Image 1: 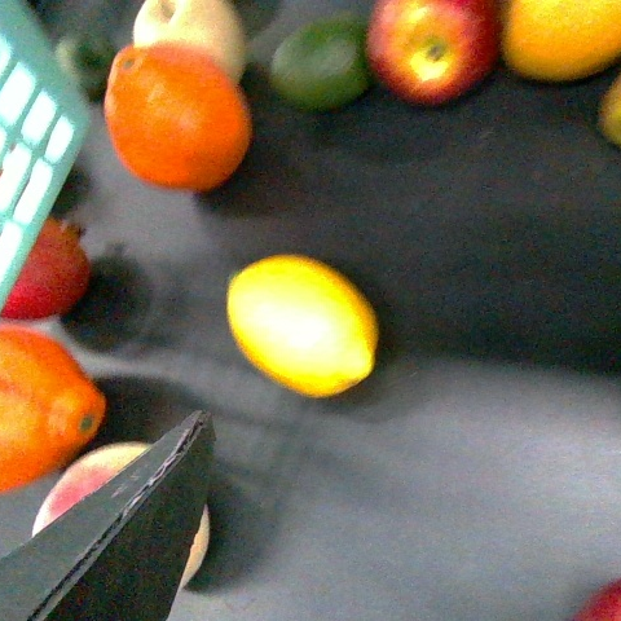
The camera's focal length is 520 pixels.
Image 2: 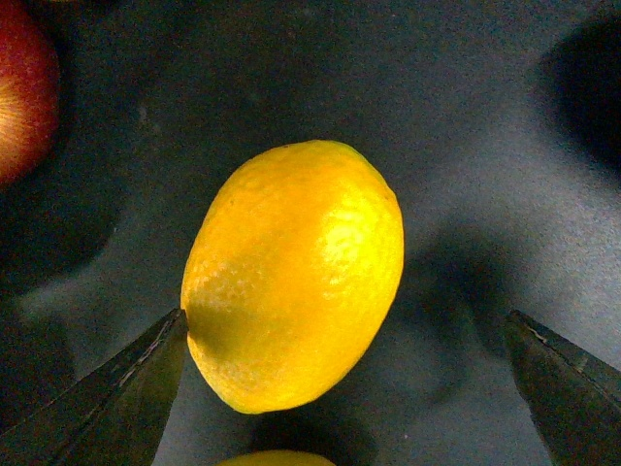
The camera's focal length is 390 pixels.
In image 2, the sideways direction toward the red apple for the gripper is left.
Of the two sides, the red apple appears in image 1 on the right.
